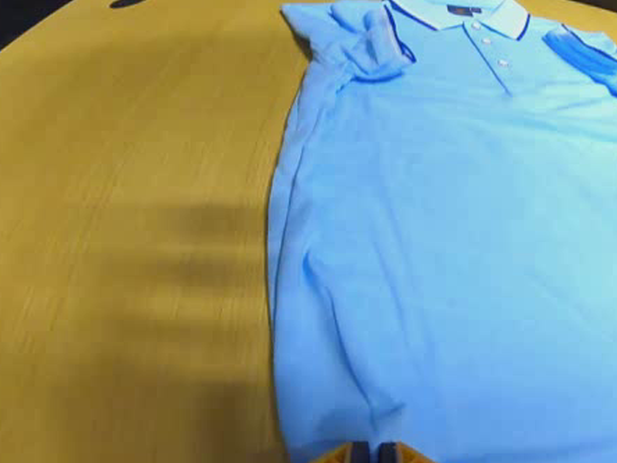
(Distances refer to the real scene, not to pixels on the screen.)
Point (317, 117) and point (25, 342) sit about 22 centimetres from each other.
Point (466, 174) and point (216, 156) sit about 15 centimetres from each other.
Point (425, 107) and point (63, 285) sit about 26 centimetres from each other.
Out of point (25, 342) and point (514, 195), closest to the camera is point (25, 342).
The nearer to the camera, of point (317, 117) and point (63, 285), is point (63, 285).
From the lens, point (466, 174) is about 25 centimetres away.
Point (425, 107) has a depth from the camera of 29 centimetres.
